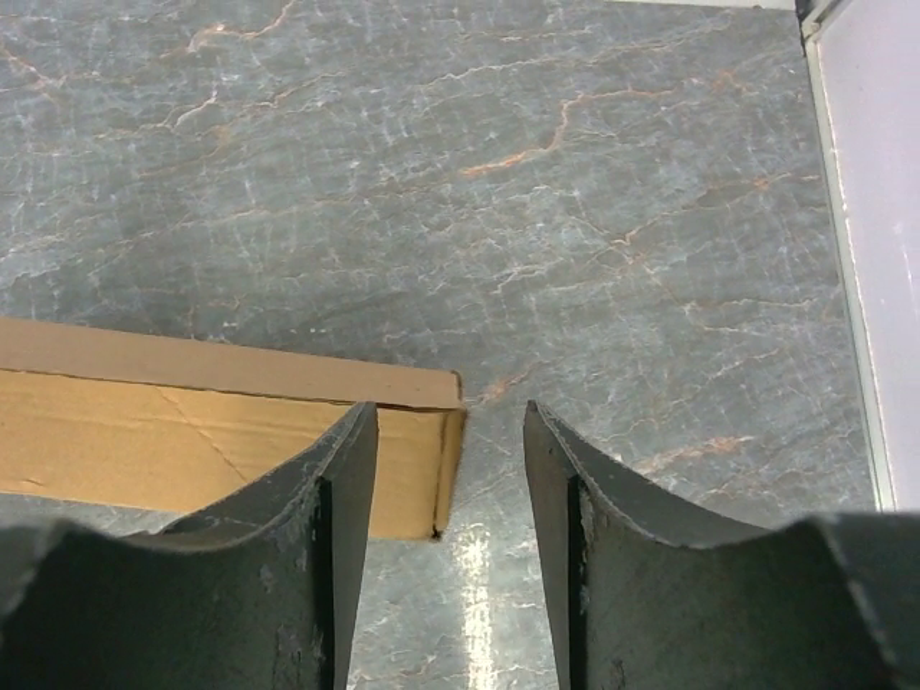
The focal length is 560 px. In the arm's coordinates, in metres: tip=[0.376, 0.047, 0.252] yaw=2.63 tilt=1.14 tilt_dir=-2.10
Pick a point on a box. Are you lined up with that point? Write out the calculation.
Box: at (183, 430)
Spot straight below the gripper: (434, 462)
Offset right in the picture: about -0.079 m
Offset up in the picture: about -0.001 m
Picture right, in the arm's axes = (cos(yaw), sin(yaw)) = (cos(2.63), sin(2.63)) = (-0.872, 0.490)
Picture up, in the arm's axes = (-sin(yaw), cos(yaw)) = (-0.490, -0.872)
Move = offset right * picture right + offset up * picture up = -0.079 * (-0.872, 0.490) + (-0.001) * (-0.490, -0.872) = (0.069, -0.038) m
New position = tip + move = (0.376, 0.047) + (0.069, -0.038) = (0.445, 0.009) m
Length of the move = sqrt(0.069^2 + (-0.038)^2) = 0.079 m
Lined up (within 0.02 m)? 0.079 >= 0.02, so no
